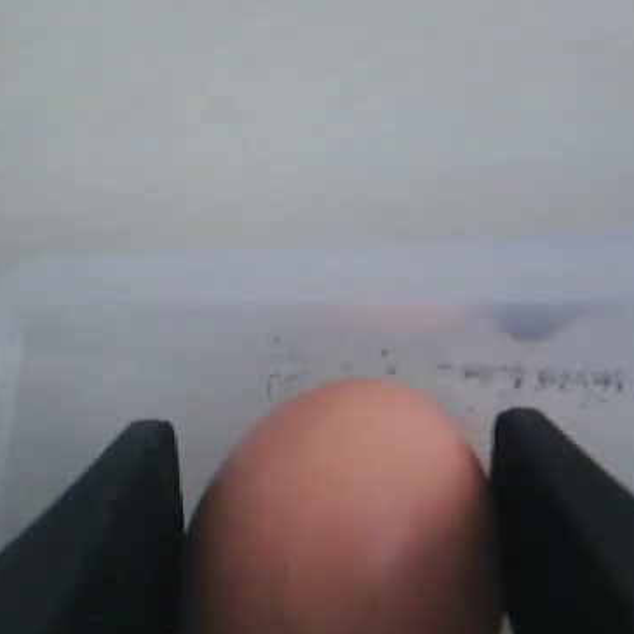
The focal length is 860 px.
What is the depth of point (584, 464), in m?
0.099
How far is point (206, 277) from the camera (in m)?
0.169
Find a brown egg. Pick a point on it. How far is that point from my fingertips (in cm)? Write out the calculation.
Where the fingertips would meet: at (334, 485), depth ≈ 12.0 cm
Brown egg: at (338, 572), depth ≈ 9.2 cm
Forward = object depth − fingertip depth = 9.2 − 12.0 = -2.8 cm
Right of the fingertips ≈ 0.0 cm
Down from the fingertips ≈ 0.1 cm
Total distance = √(forward² + right² + down²) = √((-2.8)² + 0.0² + 0.1²) = 2.8 cm
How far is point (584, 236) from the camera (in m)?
0.134
